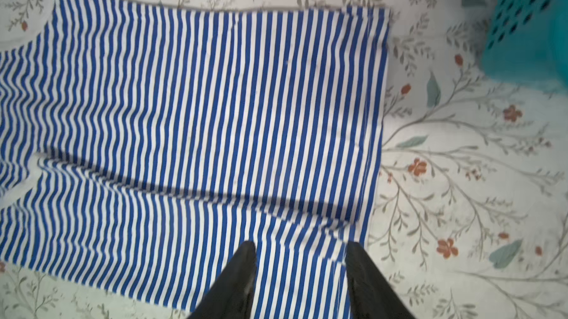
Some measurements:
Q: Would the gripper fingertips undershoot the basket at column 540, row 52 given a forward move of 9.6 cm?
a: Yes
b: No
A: b
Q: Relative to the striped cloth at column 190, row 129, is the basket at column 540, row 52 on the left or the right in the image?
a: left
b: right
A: b
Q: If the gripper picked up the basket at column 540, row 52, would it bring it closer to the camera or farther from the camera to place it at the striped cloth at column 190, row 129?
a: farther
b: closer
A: a
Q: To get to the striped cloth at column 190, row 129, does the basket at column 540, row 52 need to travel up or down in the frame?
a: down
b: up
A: a
